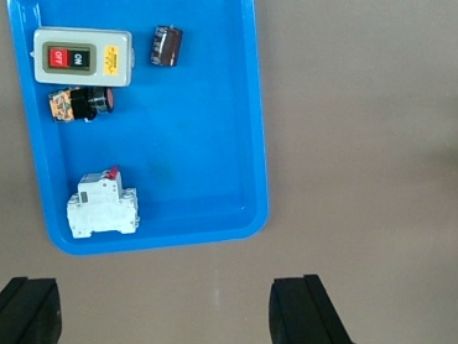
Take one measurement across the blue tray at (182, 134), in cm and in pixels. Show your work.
Physical size ≈ 26.1 cm
Edge pixels: (26, 115), (259, 91)
Size in pixels = sqrt((259 - 26)^2 + (115 - 91)^2) = 234 px
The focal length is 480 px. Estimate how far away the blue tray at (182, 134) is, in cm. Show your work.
Distance = focal length * physical size / size in pixels = 480 * 26.1 / 234 = 53.5 cm
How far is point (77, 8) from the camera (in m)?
0.541
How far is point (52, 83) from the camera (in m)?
0.543
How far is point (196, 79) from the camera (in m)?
0.562
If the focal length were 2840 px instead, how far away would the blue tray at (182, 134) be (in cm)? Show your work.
Distance = focal length * physical size / size in pixels = 2840 * 26.1 / 234 = 316.8 cm
